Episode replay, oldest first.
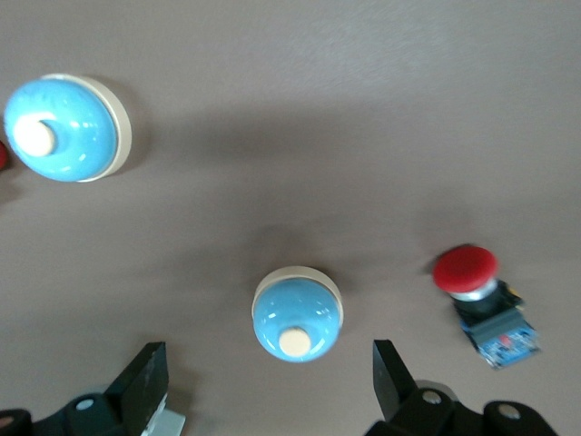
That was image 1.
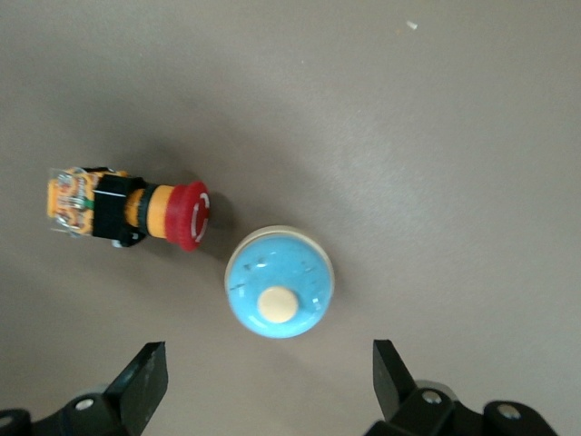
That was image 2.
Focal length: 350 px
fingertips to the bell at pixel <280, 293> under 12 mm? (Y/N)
N
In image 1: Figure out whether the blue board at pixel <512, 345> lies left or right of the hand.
right
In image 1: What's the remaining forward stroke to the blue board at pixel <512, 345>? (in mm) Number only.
57
